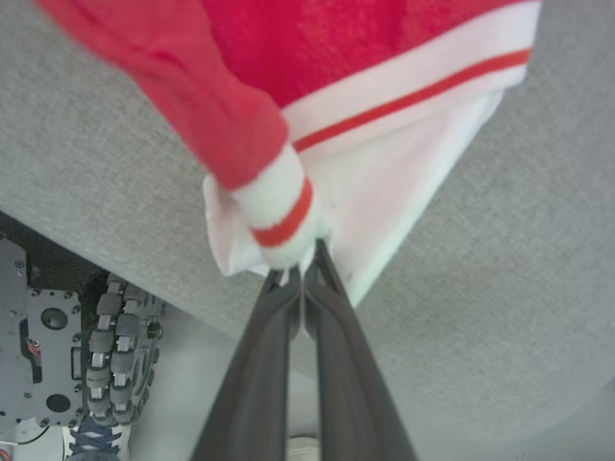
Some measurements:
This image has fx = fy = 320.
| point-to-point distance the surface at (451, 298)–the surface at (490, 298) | 0.021 m. |
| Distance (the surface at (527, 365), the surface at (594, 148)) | 0.123 m. |
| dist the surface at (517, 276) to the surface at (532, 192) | 0.043 m. |
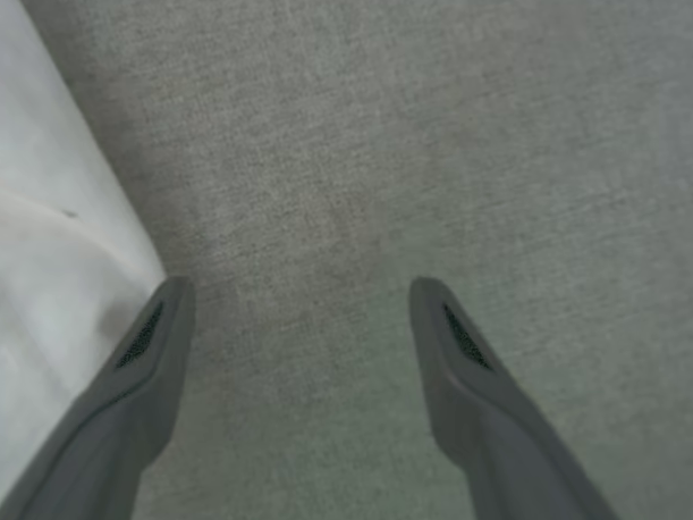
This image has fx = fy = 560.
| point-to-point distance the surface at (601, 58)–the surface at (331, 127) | 0.072 m. |
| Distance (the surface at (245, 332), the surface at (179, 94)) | 0.059 m. |
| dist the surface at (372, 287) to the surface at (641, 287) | 0.066 m. |
